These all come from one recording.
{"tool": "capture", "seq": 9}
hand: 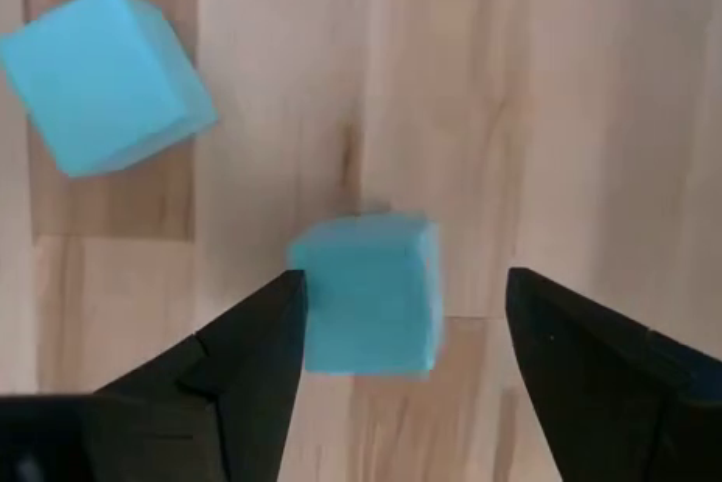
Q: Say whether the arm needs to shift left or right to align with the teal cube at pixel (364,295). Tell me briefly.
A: My answer: left.
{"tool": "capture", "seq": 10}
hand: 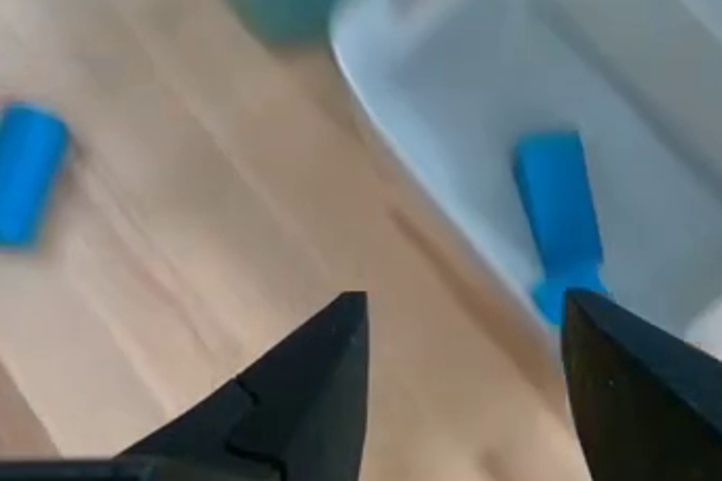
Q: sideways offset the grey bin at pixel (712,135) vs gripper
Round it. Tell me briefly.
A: 5 inches right or so.
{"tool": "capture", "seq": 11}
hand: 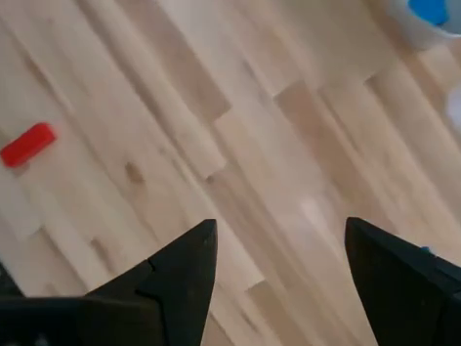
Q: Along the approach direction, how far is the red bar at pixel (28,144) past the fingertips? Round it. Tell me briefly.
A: Around 12 inches forward.
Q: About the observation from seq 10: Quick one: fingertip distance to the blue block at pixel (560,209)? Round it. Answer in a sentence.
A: It measures 9 inches.
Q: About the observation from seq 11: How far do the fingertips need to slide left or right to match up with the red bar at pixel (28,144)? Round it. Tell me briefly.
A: 12 inches left or so.
